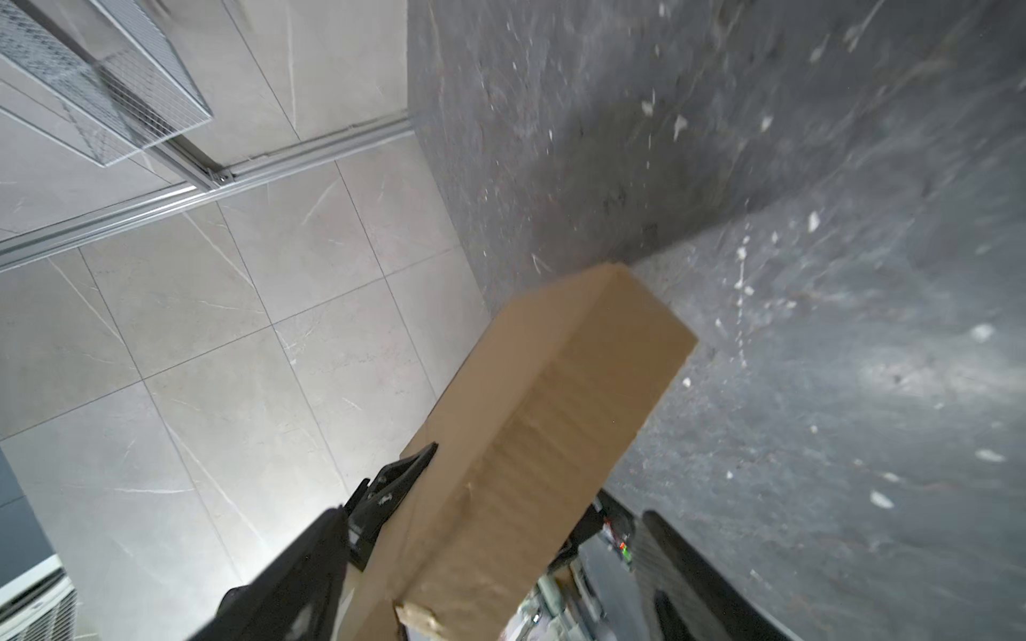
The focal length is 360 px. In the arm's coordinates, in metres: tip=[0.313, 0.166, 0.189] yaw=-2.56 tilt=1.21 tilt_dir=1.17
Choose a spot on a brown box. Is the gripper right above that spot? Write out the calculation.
Brown box: at (543, 408)
Spot straight below the gripper: (915, 288)
Offset right in the image ≈ -0.028 m
Offset up in the image ≈ -0.035 m
Image right, in the arm's axes = (cos(yaw), sin(yaw)) = (cos(-2.56), sin(-2.56)) = (-0.836, -0.549)
Image up, in the arm's axes = (-sin(yaw), cos(yaw)) = (0.549, -0.836)
Move = offset right × image right + offset up × image up = -0.028 × (-0.836, -0.549) + (-0.035) × (0.549, -0.836) = (0.004, 0.045) m
Target = tip + move = (0.313, 0.166) + (0.004, 0.045) = (0.317, 0.211) m
Distance to move = √(0.004² + 0.045²) = 0.045 m
Lined up (within 0.02 m)? 0.045 ≥ 0.02, so no
